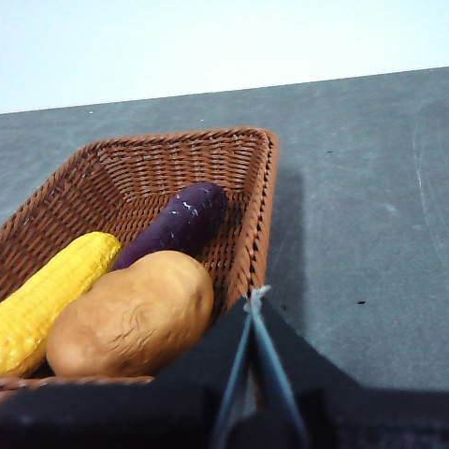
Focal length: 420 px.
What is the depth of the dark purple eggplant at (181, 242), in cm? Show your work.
Physical size ≈ 4.1 cm
Opposite edges: (155, 218), (196, 256)
Size in the image = √((196 - 155)² + (256 - 218)²) = 56 px
Depth = focal length × physical size / size in the image = 420 × 4.1 / 56 = 30.7 cm
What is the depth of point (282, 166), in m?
0.466
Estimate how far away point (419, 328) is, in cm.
26.4
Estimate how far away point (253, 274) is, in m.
0.229
